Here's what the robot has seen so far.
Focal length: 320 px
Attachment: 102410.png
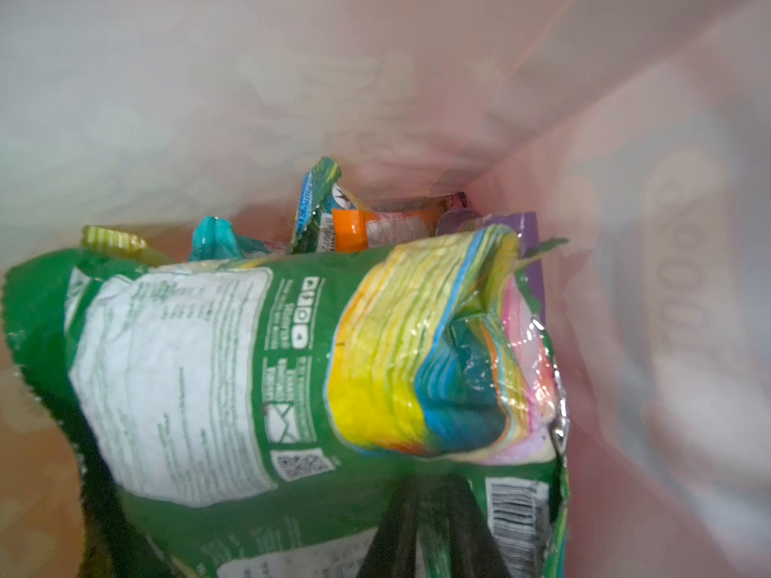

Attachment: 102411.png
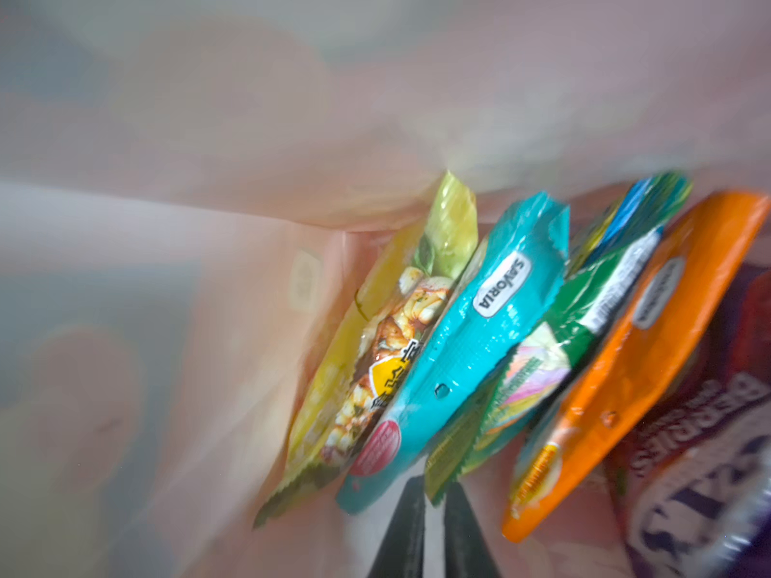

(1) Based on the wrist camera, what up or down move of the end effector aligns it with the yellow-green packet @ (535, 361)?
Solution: Up: 1.5 cm
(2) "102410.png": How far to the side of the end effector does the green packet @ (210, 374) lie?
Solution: Left: 5.4 cm
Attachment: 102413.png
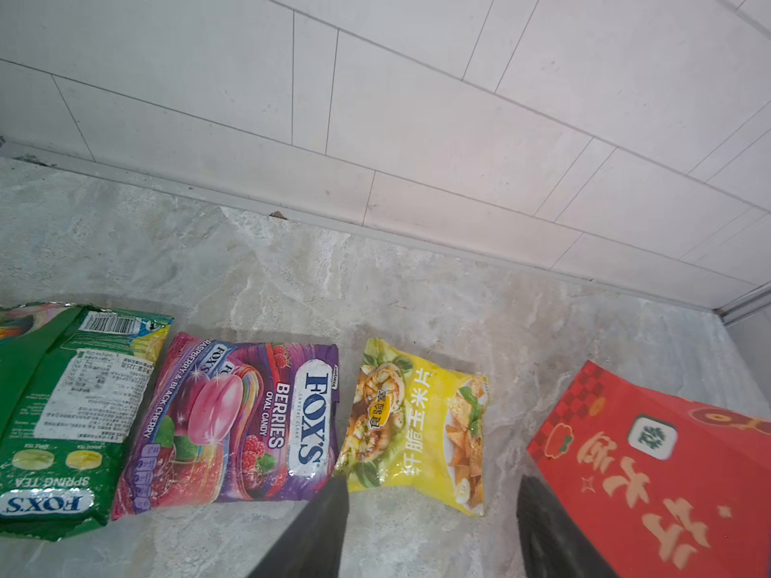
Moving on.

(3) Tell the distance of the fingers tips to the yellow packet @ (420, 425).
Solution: 21.4 cm
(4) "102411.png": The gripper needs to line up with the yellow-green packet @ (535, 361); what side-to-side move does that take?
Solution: Right: 4.1 cm
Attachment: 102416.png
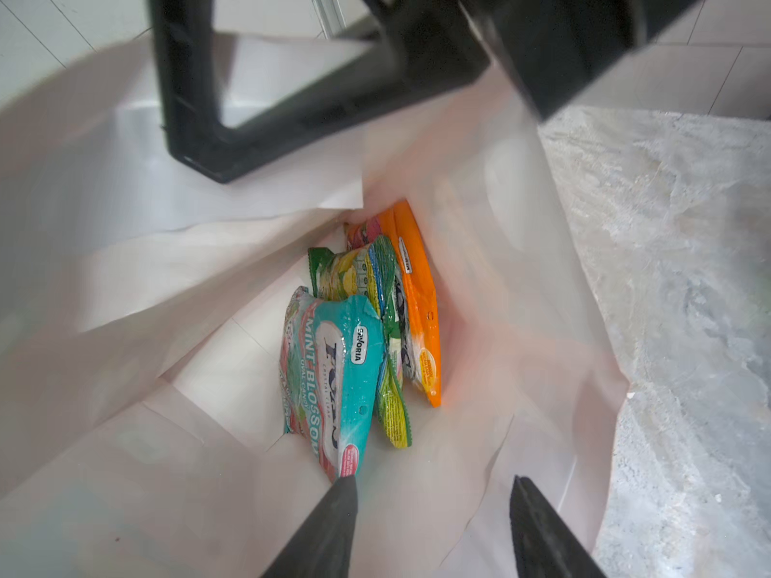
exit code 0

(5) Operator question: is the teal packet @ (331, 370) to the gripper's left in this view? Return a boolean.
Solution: True
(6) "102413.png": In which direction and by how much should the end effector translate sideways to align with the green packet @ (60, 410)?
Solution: Left: 25.9 cm
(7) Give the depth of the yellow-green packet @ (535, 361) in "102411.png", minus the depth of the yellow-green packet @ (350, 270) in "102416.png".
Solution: -11.4 cm
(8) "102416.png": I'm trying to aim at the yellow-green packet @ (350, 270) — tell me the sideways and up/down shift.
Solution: Left: 5.7 cm; up: 0.4 cm
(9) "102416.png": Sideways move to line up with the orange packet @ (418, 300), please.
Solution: Left: 0.7 cm
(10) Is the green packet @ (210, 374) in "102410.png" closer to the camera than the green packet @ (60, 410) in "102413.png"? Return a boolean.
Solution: True
